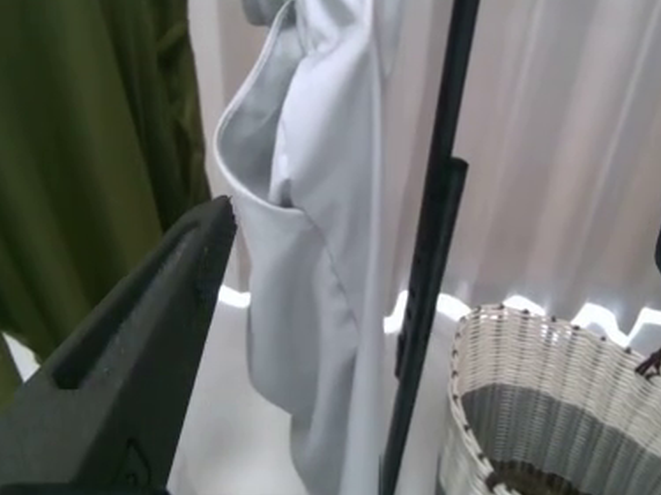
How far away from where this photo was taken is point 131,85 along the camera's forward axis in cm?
55.6

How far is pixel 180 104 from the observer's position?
2.053ft

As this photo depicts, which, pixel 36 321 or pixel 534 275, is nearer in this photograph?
pixel 36 321

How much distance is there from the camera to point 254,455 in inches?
43.69

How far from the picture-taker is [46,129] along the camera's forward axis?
19.01 inches

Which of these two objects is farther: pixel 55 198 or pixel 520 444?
pixel 520 444

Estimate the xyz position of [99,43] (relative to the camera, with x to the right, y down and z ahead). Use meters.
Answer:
(-0.190, -0.171, 0.491)

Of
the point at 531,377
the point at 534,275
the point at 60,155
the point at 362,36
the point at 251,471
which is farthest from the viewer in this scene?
the point at 534,275

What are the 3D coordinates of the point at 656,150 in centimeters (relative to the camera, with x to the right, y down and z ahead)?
(73.6, -21.9, 118.8)

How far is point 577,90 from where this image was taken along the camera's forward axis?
1.117 meters

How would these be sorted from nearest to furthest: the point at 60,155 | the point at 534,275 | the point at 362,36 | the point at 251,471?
1. the point at 362,36
2. the point at 60,155
3. the point at 251,471
4. the point at 534,275

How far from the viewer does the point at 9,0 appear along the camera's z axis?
42.8cm

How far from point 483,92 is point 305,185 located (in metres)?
0.949

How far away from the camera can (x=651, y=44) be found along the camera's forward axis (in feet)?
3.433

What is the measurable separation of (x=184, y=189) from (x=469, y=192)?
0.797m

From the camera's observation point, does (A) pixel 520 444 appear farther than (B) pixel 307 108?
Yes

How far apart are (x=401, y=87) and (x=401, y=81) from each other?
12 millimetres

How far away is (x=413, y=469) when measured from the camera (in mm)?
1119

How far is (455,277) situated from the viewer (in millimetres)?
1452

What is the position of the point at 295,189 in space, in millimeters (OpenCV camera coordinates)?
(-17, -30, 291)

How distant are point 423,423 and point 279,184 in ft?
3.363

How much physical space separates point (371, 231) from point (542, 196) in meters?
1.088

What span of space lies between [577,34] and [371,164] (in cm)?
95.9
